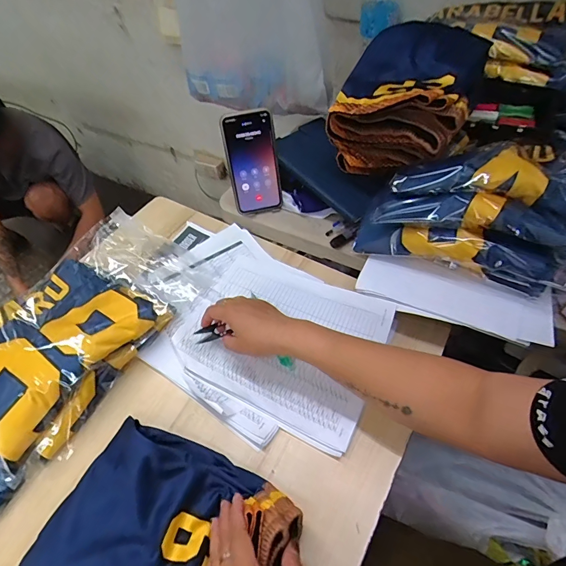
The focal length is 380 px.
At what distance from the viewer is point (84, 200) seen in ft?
5.07

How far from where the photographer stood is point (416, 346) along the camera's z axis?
0.55 m

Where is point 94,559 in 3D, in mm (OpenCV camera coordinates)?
(-180, 264, 359)

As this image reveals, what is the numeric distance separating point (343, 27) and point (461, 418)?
897mm

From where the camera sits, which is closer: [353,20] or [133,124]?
[353,20]

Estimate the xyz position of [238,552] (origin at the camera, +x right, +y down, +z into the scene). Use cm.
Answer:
(-4.1, 24.6, 34.2)

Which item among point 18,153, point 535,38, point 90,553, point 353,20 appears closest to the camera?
point 90,553

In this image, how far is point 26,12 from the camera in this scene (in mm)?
1584

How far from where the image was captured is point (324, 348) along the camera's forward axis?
429 millimetres

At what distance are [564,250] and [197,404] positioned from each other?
0.50 m

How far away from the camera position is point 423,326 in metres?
0.56

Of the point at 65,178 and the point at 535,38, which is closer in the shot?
the point at 535,38

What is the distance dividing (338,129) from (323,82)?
139 millimetres

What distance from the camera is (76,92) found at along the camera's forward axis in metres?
1.75

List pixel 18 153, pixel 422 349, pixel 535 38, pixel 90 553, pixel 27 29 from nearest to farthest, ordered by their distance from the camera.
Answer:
1. pixel 90 553
2. pixel 422 349
3. pixel 535 38
4. pixel 18 153
5. pixel 27 29

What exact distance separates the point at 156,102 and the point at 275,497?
1.52 metres

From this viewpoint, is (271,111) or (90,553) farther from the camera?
(271,111)

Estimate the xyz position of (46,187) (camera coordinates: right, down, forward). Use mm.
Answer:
(-863, -350, 1371)

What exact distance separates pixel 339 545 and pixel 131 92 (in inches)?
66.50

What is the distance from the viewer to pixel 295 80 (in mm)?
666

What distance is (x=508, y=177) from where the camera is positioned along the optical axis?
1.586ft

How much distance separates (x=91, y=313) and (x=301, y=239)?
338 mm

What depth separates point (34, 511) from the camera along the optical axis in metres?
0.42
